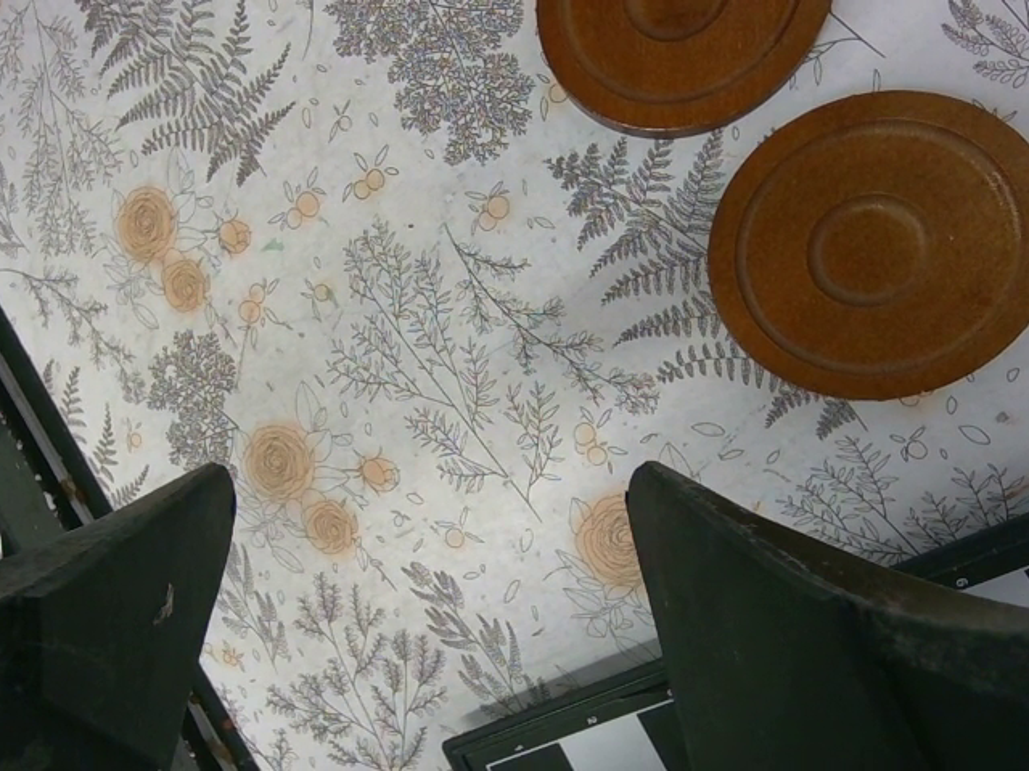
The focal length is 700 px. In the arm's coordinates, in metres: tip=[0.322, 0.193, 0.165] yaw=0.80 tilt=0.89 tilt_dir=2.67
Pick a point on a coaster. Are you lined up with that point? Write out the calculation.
Coaster: at (885, 249)
Spot straight below the gripper: (562, 420)
Offset right in the image ≈ 0.118 m
Offset up in the image ≈ 0.065 m
Image right, in the arm's axes = (cos(yaw), sin(yaw)) = (cos(0.80), sin(0.80)) = (0.697, 0.717)
Image up, in the arm's axes = (-sin(yaw), cos(yaw)) = (-0.717, 0.697)
Move = offset right × image right + offset up × image up = 0.118 × (0.697, 0.717) + 0.065 × (-0.717, 0.697) = (0.036, 0.130) m
Goal = tip + move = (0.322, 0.193) + (0.036, 0.130) = (0.358, 0.323) m
Length of the move = √(0.036² + 0.130²) = 0.135 m
Lined up (within 0.02 m)? 0.135 ≥ 0.02, so no
